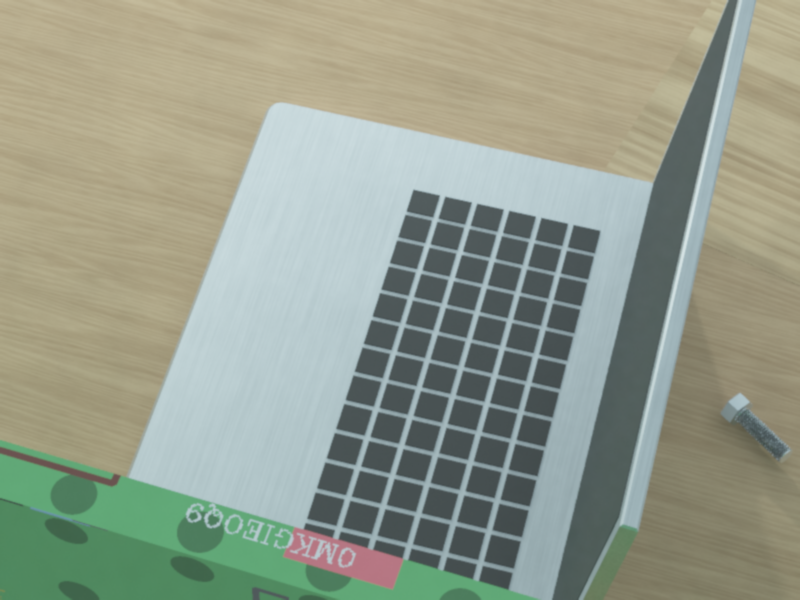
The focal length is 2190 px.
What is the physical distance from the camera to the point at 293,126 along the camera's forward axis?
129.3cm

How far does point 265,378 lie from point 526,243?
17.3 centimetres

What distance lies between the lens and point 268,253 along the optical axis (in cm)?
124.0

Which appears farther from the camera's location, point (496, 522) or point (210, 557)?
point (496, 522)

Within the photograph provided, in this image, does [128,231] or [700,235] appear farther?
[128,231]

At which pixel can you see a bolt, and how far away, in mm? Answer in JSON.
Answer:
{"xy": [755, 426], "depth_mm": 1183}

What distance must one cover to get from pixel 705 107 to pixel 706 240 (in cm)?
20.2

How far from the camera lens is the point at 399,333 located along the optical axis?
121.1 cm

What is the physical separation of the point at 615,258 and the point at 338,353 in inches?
6.71

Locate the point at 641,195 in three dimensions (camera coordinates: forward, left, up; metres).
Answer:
(1.271, -0.140, 0.061)

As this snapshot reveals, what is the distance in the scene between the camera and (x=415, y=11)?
4.477 feet

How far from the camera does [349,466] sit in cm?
116.2

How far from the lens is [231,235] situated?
4.090 ft

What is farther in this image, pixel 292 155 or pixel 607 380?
pixel 292 155

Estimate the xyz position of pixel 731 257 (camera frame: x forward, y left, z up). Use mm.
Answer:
(1262, -191, 25)

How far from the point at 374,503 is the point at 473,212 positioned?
20.1cm

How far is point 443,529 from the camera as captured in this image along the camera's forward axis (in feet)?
3.741

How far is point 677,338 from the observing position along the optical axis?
95.7 cm
